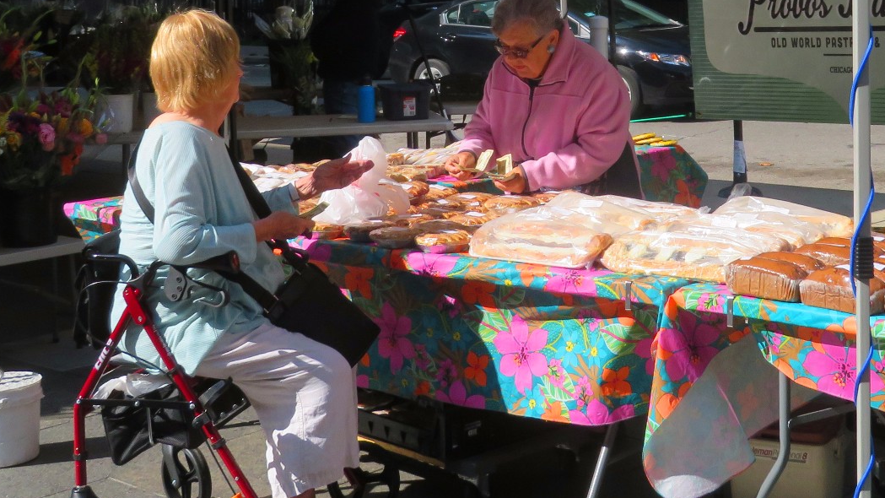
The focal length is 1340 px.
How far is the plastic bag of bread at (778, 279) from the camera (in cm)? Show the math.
Endpoints: (729, 264), (816, 270)
Actual size ≈ 21.5 cm
Apparent size = √((816 − 729)² + (270 − 264)²) = 87 px
Distance from the camera = focal length × actual size ÷ apparent size = 1340 × 21.5 ÷ 87 = 331.1 cm
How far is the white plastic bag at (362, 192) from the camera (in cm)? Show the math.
Endpoints: (321, 196), (409, 196)
Actual size ≈ 29.0 cm
Apparent size = 409 − 321 = 88 px
Distance from the camera = focal length × actual size ÷ apparent size = 1340 × 29.0 ÷ 88 = 441.6 cm
